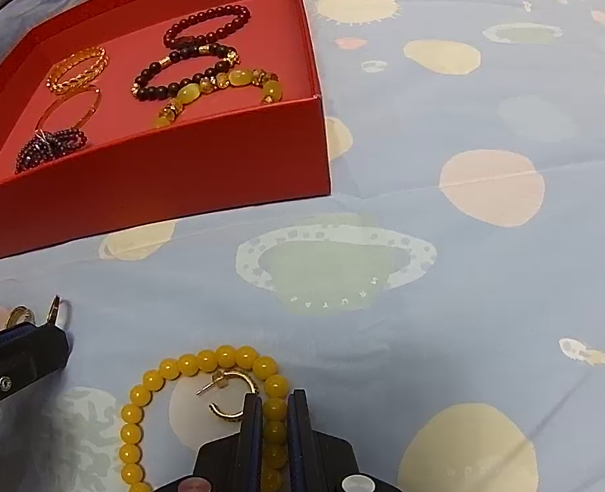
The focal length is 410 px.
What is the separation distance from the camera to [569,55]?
0.721ft

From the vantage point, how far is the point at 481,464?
0.11 m

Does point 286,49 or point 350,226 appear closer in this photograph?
point 350,226

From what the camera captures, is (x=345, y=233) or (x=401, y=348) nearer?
(x=401, y=348)

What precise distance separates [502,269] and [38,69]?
0.39 m

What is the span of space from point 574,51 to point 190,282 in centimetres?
29.0

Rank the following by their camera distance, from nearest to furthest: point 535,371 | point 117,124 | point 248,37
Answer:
point 535,371, point 117,124, point 248,37

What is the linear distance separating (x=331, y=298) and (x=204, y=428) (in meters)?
0.06

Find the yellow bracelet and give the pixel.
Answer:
(139, 430)

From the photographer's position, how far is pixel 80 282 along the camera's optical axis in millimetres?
167

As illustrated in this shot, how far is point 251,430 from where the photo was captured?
0.309 feet

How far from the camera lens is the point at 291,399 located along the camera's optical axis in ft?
0.36

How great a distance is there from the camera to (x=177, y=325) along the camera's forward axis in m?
0.15

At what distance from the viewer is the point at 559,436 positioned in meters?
0.10

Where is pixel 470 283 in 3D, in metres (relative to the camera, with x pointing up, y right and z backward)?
(-0.012, 0.061, -0.141)

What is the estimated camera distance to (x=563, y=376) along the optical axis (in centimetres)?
11.6

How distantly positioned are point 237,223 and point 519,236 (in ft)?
0.38

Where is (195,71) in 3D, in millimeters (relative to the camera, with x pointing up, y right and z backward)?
(116, -67, -248)
